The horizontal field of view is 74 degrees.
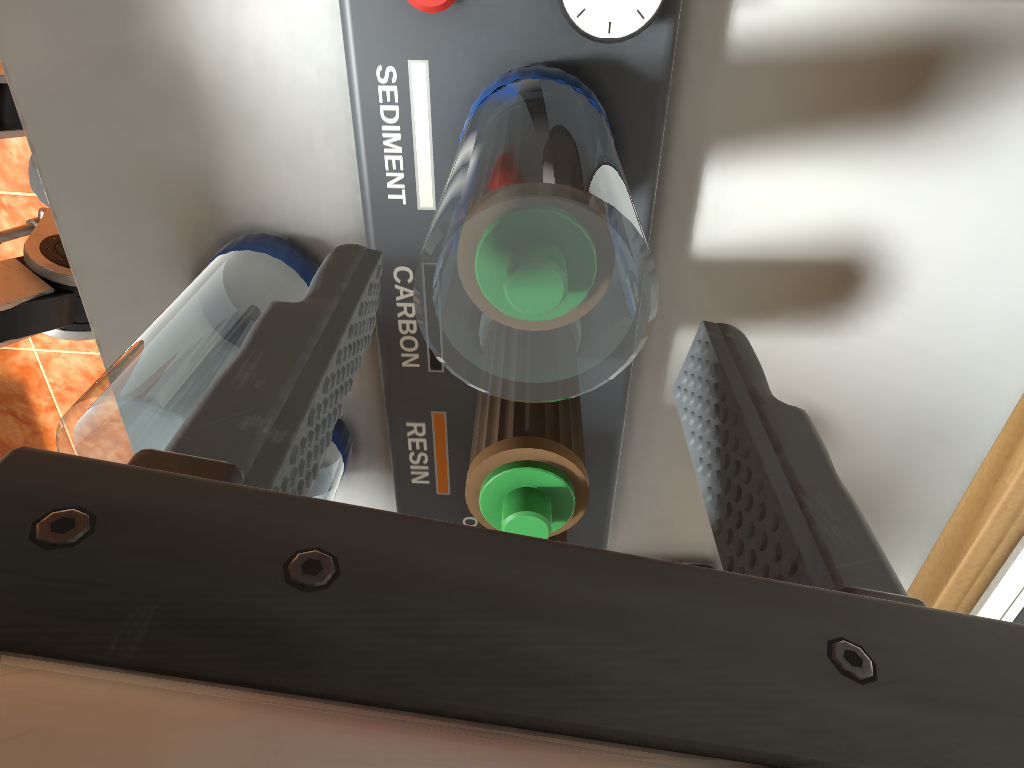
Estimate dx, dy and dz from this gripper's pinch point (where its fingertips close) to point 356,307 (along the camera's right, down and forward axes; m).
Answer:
(-0.033, 0.000, -0.030)

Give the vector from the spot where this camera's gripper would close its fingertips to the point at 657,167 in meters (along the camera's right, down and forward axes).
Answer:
(0.056, -0.078, 0.134)

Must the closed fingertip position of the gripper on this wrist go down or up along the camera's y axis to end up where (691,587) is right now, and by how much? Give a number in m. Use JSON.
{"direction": "down", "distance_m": 0.033}

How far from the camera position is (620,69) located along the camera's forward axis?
26.3 cm

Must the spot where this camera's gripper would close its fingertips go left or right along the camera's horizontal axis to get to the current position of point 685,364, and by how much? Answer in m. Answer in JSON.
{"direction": "right", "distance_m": 0.034}

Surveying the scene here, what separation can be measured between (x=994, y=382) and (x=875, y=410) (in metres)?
0.062

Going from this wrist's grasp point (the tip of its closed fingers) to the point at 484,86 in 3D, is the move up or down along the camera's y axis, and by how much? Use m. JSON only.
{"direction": "up", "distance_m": 0.104}

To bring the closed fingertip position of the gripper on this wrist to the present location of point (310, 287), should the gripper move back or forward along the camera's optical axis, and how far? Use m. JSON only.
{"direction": "back", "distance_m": 0.026}

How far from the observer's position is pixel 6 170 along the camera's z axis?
3.906 feet

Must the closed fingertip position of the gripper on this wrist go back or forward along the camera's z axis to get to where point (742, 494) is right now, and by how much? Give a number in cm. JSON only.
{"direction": "back", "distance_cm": 3.8}

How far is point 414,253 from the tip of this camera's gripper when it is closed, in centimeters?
17.1

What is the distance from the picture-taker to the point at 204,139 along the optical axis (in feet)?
1.025

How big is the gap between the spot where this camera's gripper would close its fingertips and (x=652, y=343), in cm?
22.6

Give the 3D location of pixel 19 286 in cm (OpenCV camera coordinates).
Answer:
(-51.8, -10.3, 71.2)

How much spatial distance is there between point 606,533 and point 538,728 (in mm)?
365

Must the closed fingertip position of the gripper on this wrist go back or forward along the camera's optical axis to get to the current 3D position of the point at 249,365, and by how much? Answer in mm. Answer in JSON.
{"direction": "back", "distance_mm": 51}

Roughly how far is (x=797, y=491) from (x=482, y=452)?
0.132 metres

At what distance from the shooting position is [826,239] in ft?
1.083

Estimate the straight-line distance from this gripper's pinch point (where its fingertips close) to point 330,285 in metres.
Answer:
0.047

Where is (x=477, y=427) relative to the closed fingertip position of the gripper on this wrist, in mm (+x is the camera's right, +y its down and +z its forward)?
(-18, 29, 95)
